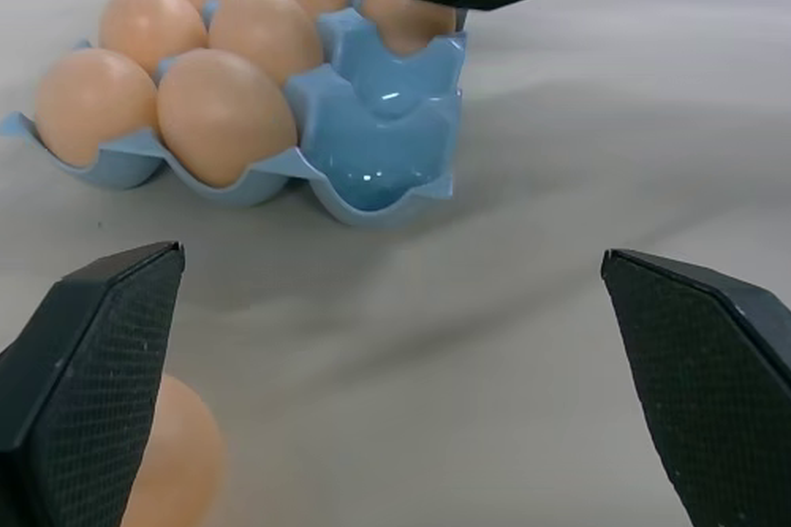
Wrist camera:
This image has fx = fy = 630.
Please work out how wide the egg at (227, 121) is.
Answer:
1.5 inches
